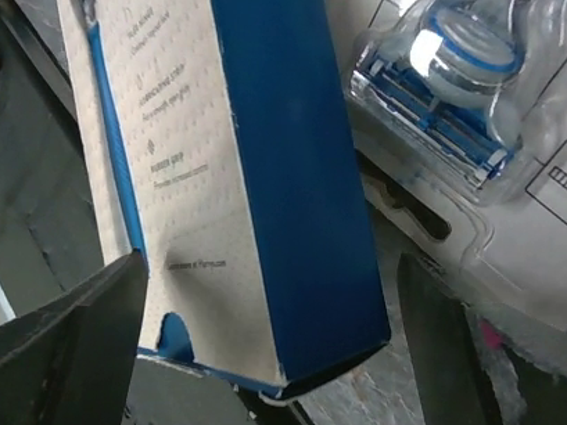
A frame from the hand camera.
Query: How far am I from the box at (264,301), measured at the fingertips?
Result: 3.6 centimetres
